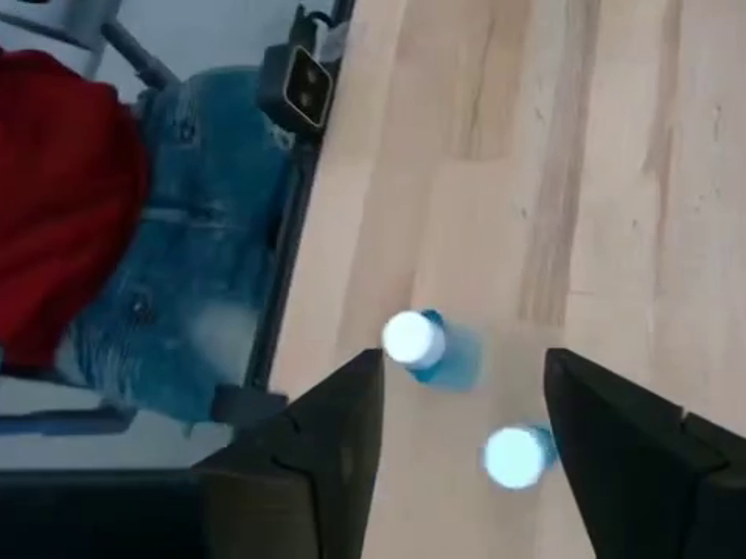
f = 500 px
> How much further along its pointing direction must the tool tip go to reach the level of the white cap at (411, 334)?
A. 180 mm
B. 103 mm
B
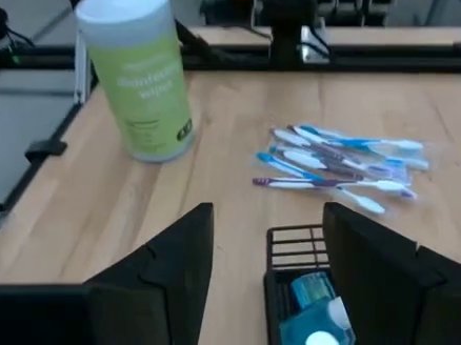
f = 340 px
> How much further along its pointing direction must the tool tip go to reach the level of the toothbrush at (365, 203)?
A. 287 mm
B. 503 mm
A
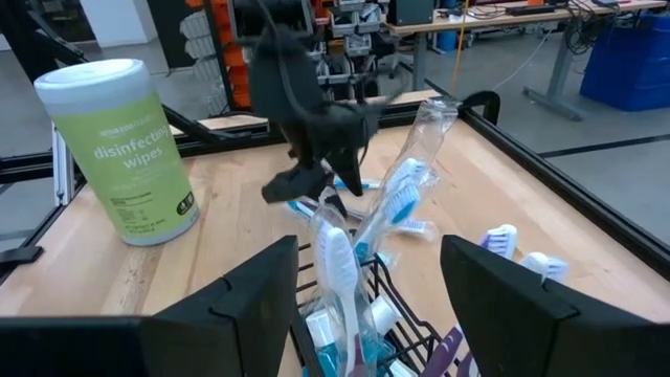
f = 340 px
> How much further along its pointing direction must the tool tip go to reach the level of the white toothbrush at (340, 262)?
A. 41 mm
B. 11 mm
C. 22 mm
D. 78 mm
A
